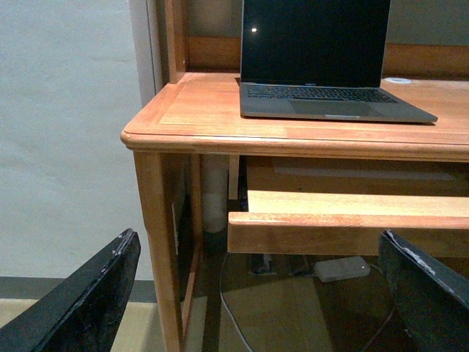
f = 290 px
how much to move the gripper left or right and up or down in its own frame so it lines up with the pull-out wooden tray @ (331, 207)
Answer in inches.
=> 4.7in to the right, 6.1in down
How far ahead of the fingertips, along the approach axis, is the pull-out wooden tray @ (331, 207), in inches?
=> around 9.4in
